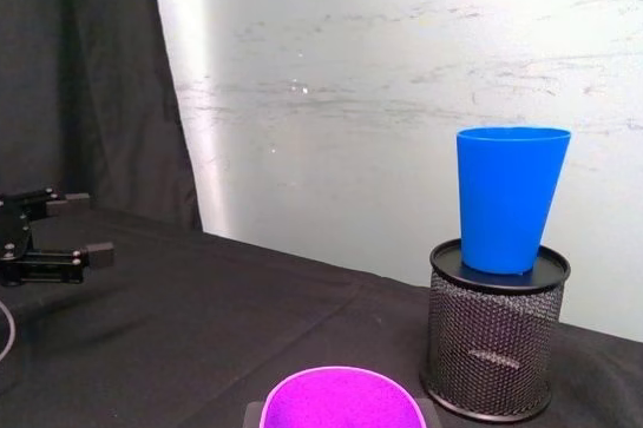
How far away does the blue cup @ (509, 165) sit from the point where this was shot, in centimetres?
25.2 centimetres.
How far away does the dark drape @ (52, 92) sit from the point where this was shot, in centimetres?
76.5 centimetres.
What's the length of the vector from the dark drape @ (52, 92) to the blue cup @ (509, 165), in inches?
30.5 inches.
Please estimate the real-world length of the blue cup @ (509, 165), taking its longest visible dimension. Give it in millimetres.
95 millimetres.
